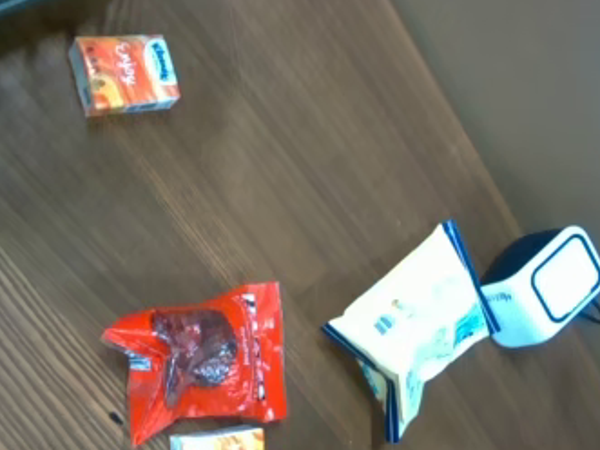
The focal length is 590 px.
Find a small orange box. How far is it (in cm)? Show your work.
Position in the image: (122, 64)
Endpoints: (75, 77), (172, 68)
Size in pixels = √((172 - 75)² + (77 - 68)²) = 97 px
Real size ≈ 7.5 cm
Distance from the camera = focal length × real size / size in pixels = 590 × 7.5 / 97 = 45.6 cm
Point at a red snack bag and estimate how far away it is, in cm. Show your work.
Position in the image: (202, 349)
Endpoints: (190, 308), (208, 417)
Size in pixels = √((208 - 190)² + (417 - 308)²) = 110 px
Real size ≈ 8.5 cm
Distance from the camera = focal length × real size / size in pixels = 590 × 8.5 / 110 = 45.6 cm
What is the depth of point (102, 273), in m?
0.441
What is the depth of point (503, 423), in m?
0.667
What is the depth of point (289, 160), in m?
0.544
